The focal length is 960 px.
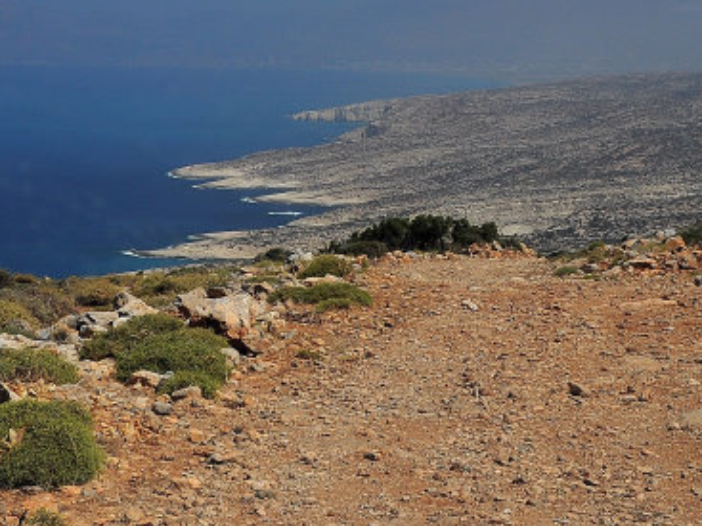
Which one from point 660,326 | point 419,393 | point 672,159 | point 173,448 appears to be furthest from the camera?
point 672,159

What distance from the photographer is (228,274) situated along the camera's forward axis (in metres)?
19.4

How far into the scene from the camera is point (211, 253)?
78.6m

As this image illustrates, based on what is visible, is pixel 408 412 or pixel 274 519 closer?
pixel 274 519

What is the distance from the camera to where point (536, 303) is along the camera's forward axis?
48.1ft

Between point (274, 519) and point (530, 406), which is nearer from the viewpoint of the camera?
point (274, 519)

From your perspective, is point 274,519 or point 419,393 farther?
point 419,393

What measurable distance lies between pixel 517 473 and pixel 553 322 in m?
5.88

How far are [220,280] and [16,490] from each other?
11.1 metres

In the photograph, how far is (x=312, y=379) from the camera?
10.5 meters

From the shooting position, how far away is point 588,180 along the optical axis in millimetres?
80515

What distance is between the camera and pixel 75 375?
9.36m

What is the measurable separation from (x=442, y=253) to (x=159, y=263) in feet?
187

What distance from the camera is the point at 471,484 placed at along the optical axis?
7268 millimetres

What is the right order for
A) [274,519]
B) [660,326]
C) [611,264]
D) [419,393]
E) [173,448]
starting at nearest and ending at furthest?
[274,519]
[173,448]
[419,393]
[660,326]
[611,264]

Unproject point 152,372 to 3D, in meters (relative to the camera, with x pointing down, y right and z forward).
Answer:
(1.10, -2.05, 9.77)

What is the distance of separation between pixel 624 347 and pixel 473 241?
1298cm

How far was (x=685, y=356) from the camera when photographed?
1087 cm

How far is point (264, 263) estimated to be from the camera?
73.2 ft

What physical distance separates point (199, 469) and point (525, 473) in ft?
8.11

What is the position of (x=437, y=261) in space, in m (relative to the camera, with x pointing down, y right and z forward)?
(-0.08, 1.75, 20.81)

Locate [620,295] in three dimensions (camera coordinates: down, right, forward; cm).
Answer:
(43, 387, 1467)

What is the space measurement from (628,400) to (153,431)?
4.35 m
